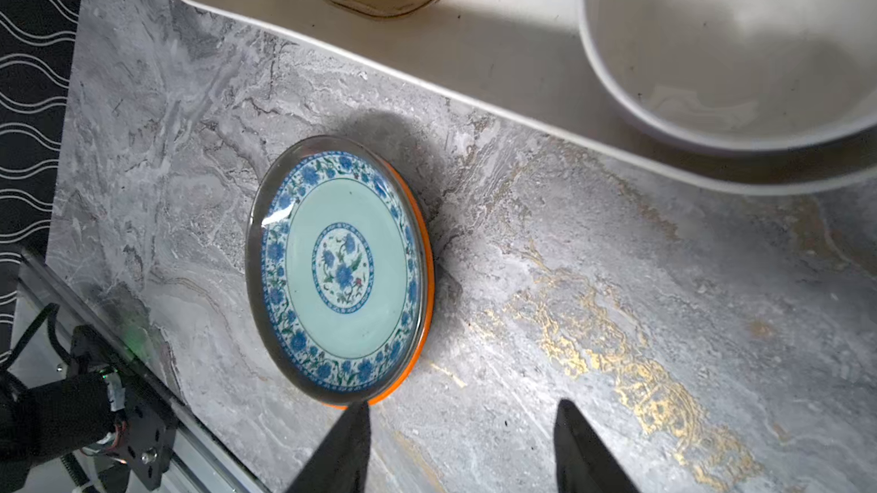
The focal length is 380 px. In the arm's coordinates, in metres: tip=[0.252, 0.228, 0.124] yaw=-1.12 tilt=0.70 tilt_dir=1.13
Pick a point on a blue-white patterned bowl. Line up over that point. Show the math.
Blue-white patterned bowl: at (337, 245)
Where the gripper would land: (559, 322)
Offset right in the picture ≈ -0.141 m
Offset up in the picture ≈ 0.035 m
Picture right, in the arm's axes = (cos(yaw), sin(yaw)) = (cos(-1.12), sin(-1.12)) = (0.436, -0.900)
Picture up, in the arm's axes = (-sin(yaw), cos(yaw)) = (0.900, 0.436)
Move = offset right × picture right + offset up × picture up = -0.141 × (0.436, -0.900) + 0.035 × (0.900, 0.436) = (-0.030, 0.142) m
Goal = tip + move = (0.252, 0.228) + (-0.030, 0.142) = (0.222, 0.370) m
Length of the move = √((-0.030)² + 0.142²) = 0.145 m
Lined up before moving (within 0.02 m)? 0.145 ≥ 0.02, so no
